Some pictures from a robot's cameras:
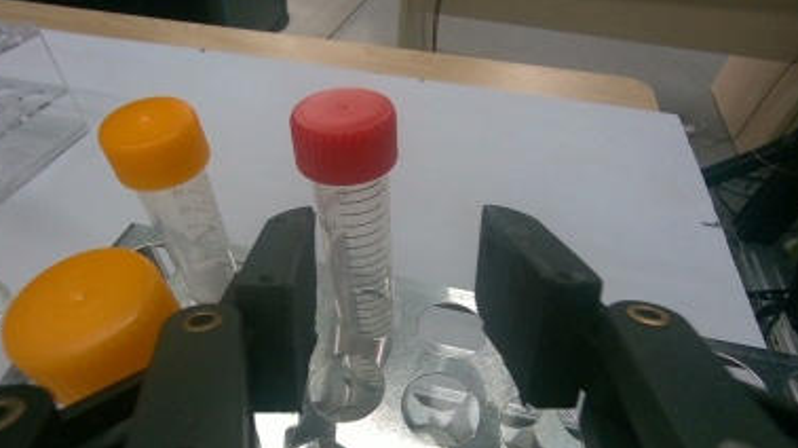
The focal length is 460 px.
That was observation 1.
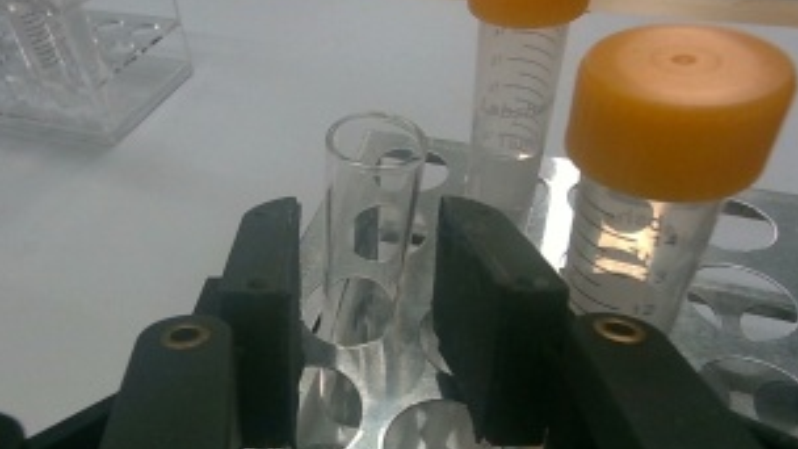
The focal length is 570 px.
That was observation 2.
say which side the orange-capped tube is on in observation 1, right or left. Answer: Left
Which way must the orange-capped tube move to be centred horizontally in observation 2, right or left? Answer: Left
